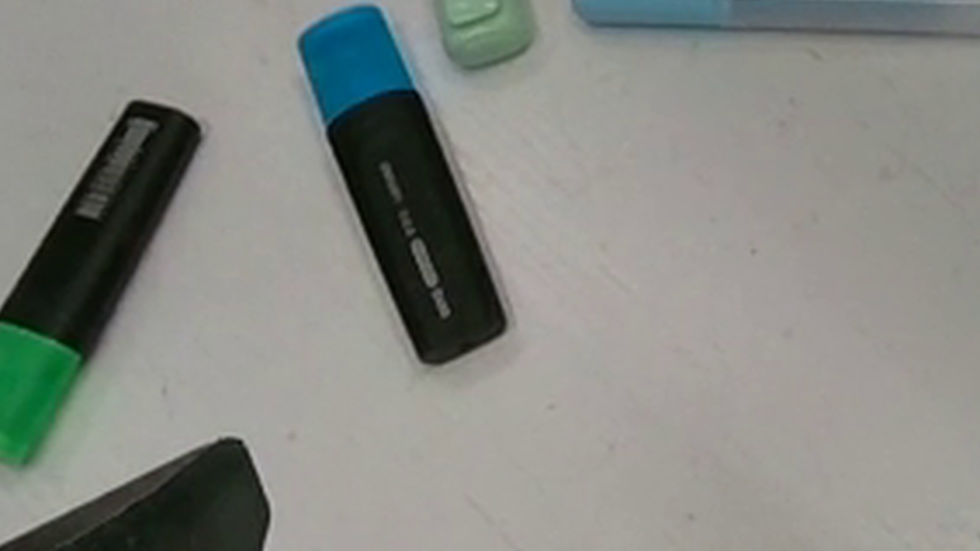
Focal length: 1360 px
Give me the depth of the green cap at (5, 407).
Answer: 14 inches
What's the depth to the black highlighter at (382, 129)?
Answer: 14 inches
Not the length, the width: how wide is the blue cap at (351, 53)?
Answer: 1 inch
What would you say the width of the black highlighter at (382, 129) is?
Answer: 1 inch
